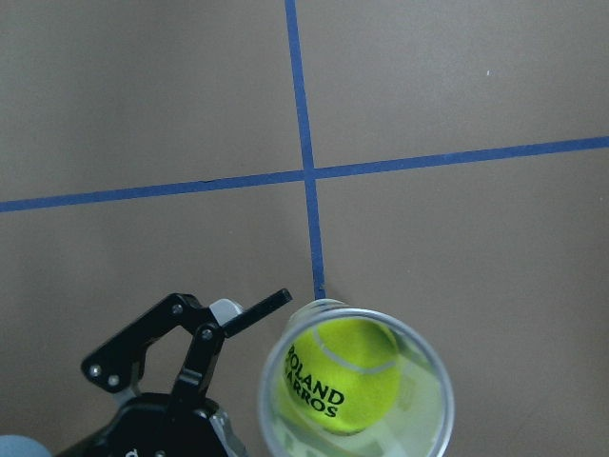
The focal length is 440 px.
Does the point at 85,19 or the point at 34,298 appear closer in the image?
the point at 34,298

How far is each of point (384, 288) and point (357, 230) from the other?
0.06 m

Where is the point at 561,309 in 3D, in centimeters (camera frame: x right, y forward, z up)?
(22.1, 37.6, -7.1)

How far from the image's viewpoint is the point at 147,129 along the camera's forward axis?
42.4 centimetres

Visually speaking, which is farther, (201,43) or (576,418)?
(201,43)

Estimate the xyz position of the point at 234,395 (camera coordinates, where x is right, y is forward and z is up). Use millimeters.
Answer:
(-62, 391, -150)

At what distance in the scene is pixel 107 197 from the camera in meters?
0.42

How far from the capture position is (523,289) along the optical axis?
1.248 ft

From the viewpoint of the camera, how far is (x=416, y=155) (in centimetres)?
40.1

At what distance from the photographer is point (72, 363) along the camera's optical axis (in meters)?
0.40

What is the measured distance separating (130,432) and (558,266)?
35.4 centimetres

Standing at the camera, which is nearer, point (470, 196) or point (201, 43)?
point (470, 196)

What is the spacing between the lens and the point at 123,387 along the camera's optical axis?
0.22 meters

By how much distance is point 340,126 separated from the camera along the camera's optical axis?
40.9 cm

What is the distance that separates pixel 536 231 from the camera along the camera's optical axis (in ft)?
1.26

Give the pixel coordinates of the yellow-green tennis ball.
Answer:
(341,375)

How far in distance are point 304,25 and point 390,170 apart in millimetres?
165

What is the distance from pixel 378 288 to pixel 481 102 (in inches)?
7.64
